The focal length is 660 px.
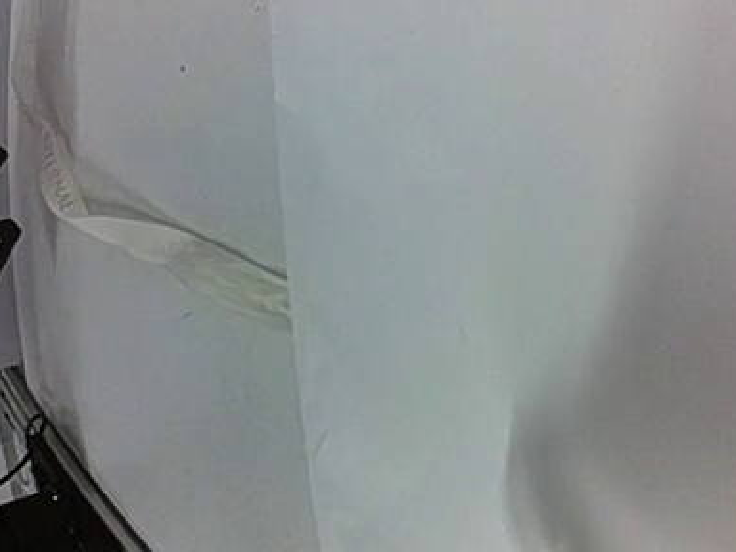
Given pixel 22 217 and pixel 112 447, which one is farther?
pixel 22 217

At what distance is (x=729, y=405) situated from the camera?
13.7 centimetres

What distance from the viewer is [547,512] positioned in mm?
177

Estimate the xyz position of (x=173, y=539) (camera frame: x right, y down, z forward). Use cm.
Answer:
(-13.0, 17.2, 40.0)

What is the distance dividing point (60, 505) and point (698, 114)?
56.3 centimetres

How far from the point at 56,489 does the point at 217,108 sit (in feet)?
1.389

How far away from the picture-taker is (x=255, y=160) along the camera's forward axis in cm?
25.3

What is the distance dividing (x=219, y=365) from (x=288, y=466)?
6.0 centimetres

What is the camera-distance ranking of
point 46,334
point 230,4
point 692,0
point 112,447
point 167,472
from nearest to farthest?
point 692,0
point 230,4
point 167,472
point 112,447
point 46,334

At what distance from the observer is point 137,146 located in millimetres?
331

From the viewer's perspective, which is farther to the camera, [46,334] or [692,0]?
[46,334]

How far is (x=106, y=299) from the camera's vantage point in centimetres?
39.7

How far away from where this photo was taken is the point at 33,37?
0.455m

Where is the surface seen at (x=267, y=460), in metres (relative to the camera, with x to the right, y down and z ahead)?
(-0.046, 0.083, 0.288)

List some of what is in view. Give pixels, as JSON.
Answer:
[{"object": "paper", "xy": [618, 215]}]

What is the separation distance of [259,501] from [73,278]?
0.238m

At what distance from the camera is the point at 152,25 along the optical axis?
30.3cm

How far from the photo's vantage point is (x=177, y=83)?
0.957ft
